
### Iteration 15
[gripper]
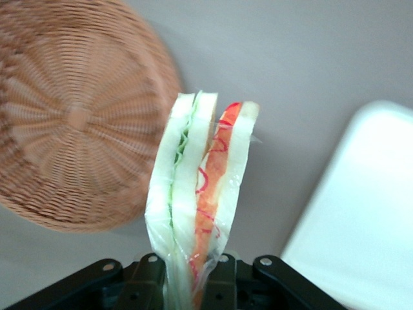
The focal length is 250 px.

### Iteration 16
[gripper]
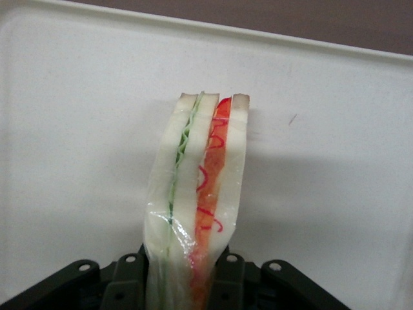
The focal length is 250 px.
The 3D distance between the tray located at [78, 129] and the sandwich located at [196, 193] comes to 130 mm.
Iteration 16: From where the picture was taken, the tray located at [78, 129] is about 197 mm away.
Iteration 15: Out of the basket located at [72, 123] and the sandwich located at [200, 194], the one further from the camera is the basket.
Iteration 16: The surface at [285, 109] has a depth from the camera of 197 mm.
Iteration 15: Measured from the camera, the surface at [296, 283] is 97 mm away.
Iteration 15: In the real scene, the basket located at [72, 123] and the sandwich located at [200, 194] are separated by 283 mm, point to point.
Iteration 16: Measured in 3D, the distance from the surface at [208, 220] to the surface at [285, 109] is 122 mm.
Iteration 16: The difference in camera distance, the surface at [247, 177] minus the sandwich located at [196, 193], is 85 mm.
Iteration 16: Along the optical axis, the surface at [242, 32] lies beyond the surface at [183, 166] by 62 mm.
